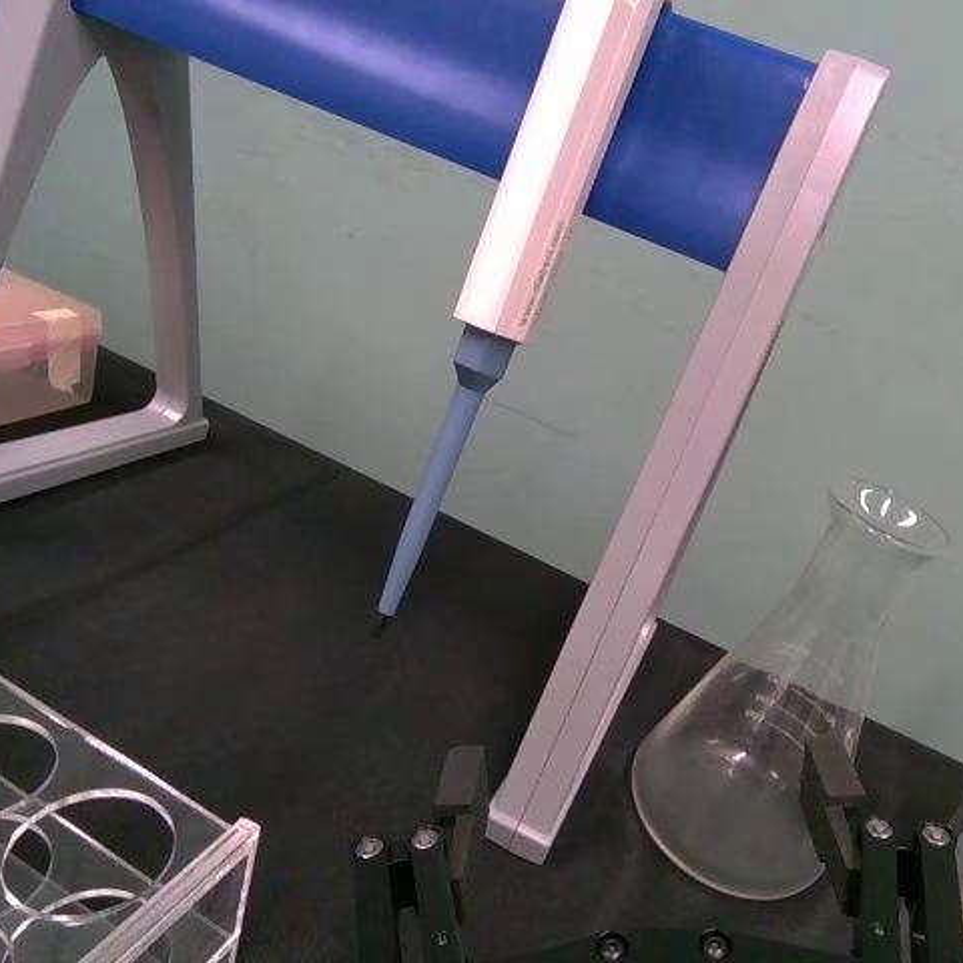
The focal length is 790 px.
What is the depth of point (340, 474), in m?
0.469
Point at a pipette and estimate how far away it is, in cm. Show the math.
Pixel: (600, 35)
Edge pixels: (463, 294), (532, 321)
Size in the image = sqrt((532 - 463)^2 + (321 - 294)^2) = 74 px
Real size: about 2.2 cm
Distance from the camera = focal length * real size / size in the image = 790 * 2.2 / 74 = 23.5 cm
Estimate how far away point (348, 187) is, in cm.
71.0
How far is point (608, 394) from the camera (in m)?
0.689
